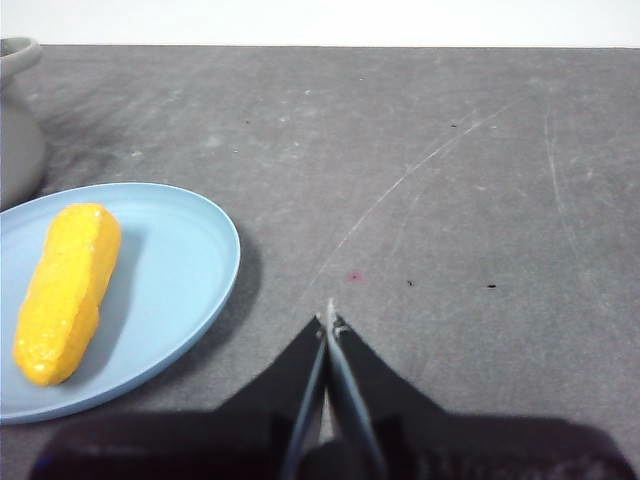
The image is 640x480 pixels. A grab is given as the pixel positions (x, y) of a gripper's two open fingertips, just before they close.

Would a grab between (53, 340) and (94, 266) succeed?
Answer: No

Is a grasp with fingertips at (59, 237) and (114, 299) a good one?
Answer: No

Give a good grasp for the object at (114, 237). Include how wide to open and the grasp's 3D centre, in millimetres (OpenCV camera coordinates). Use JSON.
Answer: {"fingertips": [[4, 329], [136, 285]], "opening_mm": 72, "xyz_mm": [-150, 40, 266]}

